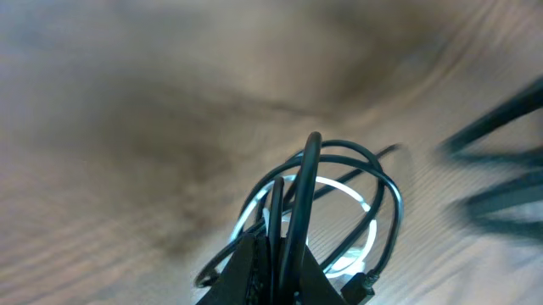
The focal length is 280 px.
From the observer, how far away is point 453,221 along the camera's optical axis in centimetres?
30.7

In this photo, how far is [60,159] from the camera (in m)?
0.239

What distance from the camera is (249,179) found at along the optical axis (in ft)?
0.886

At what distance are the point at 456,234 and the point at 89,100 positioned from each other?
1.329 feet

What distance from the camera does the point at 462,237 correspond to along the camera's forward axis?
30.5 cm

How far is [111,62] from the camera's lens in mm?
268

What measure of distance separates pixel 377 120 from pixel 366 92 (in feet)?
0.116

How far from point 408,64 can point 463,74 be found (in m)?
0.083

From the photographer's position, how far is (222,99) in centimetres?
28.3

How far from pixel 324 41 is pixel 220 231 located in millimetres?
242

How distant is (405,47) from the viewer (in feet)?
1.143

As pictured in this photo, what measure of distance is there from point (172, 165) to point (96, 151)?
68mm

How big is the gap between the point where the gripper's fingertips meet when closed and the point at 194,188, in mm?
178

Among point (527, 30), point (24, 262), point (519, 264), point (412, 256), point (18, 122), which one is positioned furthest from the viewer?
point (527, 30)

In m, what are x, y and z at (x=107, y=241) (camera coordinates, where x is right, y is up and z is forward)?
(-0.142, -0.076, 0.233)

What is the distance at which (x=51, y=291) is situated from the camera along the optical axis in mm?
217

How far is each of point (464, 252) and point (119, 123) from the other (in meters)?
0.384

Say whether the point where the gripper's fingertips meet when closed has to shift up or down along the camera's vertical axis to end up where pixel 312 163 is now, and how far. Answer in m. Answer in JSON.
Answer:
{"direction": "up", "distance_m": 0.031}

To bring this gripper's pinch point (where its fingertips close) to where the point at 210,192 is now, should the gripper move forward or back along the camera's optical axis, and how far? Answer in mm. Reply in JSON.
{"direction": "forward", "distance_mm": 165}

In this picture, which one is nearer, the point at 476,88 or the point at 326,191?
the point at 326,191

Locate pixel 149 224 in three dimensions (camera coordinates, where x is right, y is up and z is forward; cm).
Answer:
(-10.9, -6.3, 24.3)

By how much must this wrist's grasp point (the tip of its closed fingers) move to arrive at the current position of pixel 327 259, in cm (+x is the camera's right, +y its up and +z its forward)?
(5.3, -7.0, 17.1)

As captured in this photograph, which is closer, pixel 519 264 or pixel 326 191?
pixel 326 191

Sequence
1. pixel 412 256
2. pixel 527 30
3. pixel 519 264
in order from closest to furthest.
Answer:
pixel 412 256 < pixel 519 264 < pixel 527 30

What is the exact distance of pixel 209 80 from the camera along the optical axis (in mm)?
284

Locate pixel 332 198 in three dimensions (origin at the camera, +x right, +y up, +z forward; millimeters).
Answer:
(60, -47, 283)

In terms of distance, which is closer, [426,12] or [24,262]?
[24,262]
